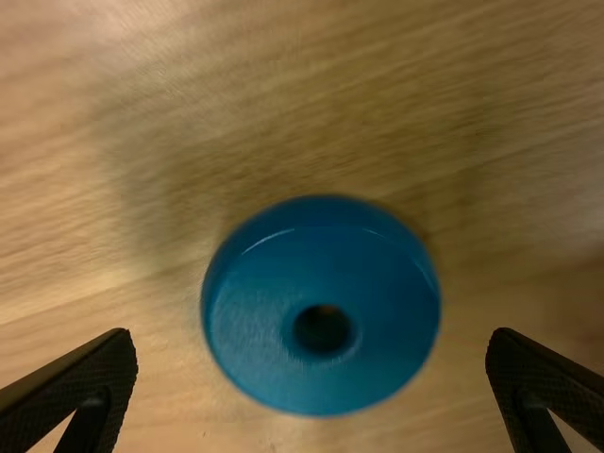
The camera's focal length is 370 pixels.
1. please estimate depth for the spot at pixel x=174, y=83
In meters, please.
The camera is 0.094 meters from the spot at pixel x=174, y=83.
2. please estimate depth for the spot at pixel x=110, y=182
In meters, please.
The camera is 0.103 meters from the spot at pixel x=110, y=182.
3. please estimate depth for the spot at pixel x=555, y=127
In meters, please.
The camera is 0.100 meters from the spot at pixel x=555, y=127.
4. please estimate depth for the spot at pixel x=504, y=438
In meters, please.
The camera is 0.142 meters from the spot at pixel x=504, y=438.
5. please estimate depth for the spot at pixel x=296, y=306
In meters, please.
The camera is 0.096 meters from the spot at pixel x=296, y=306.
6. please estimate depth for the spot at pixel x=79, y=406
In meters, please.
The camera is 0.062 meters from the spot at pixel x=79, y=406.
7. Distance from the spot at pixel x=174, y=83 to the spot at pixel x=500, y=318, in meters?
Close to 0.122 meters.
